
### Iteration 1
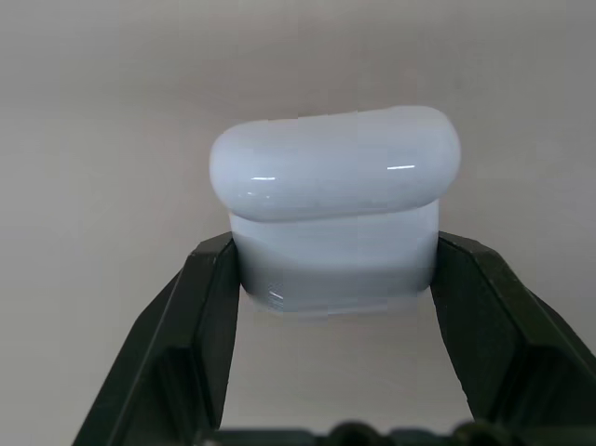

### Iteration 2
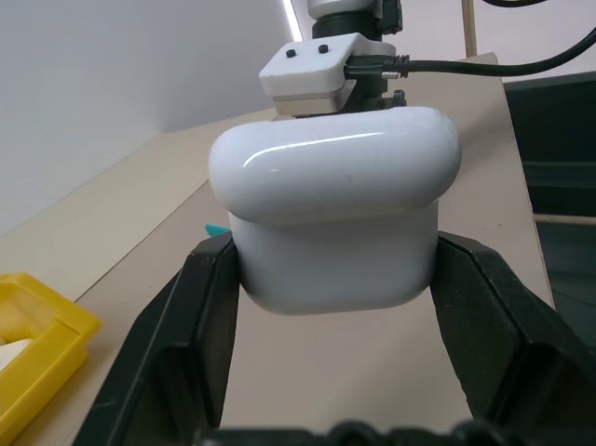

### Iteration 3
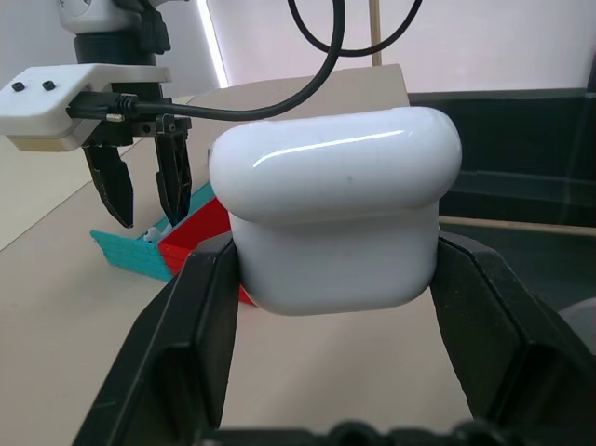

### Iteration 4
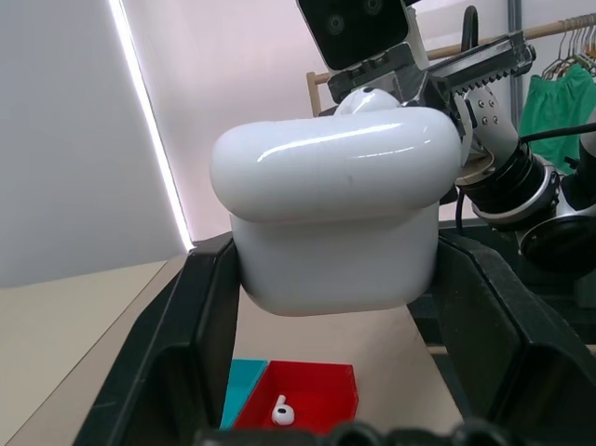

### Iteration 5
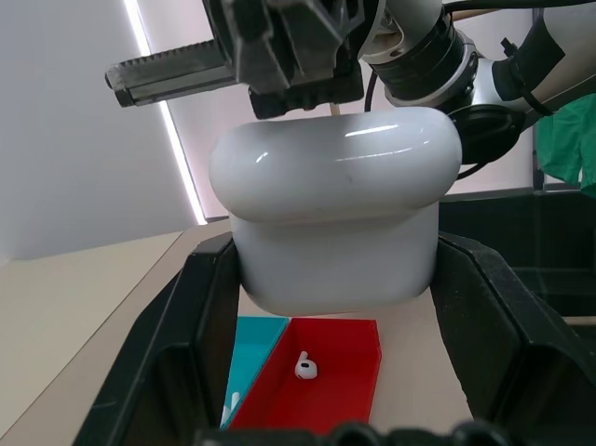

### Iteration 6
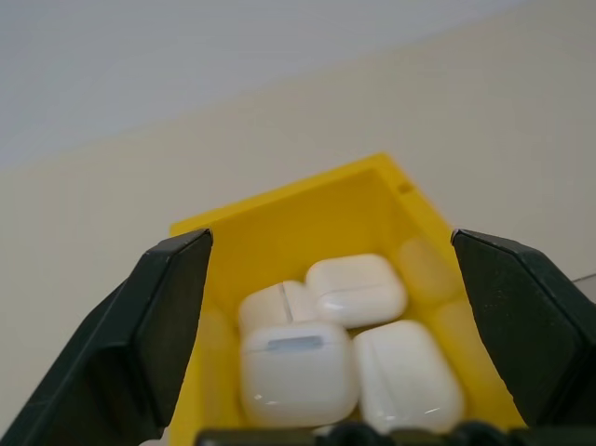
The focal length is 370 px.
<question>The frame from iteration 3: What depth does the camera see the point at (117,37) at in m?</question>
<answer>0.217 metres</answer>
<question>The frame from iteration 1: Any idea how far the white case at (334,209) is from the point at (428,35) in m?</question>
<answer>0.072 metres</answer>
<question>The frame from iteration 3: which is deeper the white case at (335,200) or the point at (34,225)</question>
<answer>The point at (34,225)</answer>
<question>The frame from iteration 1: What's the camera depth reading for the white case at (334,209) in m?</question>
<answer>0.073 metres</answer>
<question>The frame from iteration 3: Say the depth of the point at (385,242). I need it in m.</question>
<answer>0.082 metres</answer>
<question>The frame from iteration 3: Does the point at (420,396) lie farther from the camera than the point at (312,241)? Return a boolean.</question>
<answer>True</answer>
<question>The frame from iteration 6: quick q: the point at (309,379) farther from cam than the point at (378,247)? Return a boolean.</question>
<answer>False</answer>
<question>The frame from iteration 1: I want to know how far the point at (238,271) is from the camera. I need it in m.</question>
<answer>0.090 metres</answer>
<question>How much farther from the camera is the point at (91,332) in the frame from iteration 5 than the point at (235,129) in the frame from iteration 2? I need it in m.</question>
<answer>0.347 metres</answer>
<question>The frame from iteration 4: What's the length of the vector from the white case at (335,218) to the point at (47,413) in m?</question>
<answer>0.406 metres</answer>
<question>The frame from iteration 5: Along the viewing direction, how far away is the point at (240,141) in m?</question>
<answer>0.074 metres</answer>
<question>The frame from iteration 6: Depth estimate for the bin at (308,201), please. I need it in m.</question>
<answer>0.176 metres</answer>
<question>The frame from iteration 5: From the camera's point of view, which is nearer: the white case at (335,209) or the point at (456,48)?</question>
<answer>The white case at (335,209)</answer>
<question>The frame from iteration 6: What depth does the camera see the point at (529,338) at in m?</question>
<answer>0.070 metres</answer>
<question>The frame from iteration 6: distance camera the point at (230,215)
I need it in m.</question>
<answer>0.171 metres</answer>
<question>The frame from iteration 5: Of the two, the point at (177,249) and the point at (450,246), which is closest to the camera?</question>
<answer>The point at (450,246)</answer>
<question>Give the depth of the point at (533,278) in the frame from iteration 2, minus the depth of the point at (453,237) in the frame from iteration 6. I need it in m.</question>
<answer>0.089 metres</answer>
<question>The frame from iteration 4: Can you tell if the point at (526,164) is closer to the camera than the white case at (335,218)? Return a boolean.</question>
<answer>False</answer>
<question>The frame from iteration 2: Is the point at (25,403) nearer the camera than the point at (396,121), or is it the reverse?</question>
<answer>The point at (396,121)</answer>
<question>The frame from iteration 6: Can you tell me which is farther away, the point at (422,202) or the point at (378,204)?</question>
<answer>The point at (378,204)</answer>
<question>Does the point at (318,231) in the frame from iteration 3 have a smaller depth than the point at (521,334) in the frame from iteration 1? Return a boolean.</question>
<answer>False</answer>
